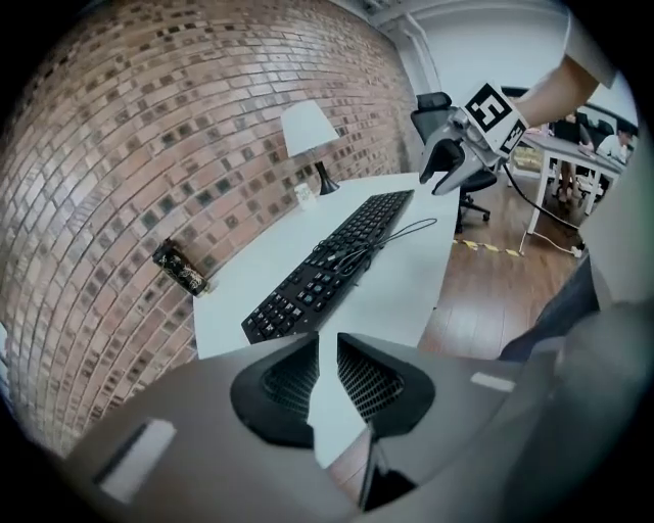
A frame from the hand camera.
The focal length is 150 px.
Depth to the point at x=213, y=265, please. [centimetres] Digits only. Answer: 48.9
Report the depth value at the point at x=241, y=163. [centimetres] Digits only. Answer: 47.8
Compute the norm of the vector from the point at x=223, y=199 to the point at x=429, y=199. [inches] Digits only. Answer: 25.2
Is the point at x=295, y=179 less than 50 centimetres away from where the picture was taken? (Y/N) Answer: N
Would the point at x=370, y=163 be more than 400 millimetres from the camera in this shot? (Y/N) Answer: Y
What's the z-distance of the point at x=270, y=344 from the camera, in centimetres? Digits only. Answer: 8.5
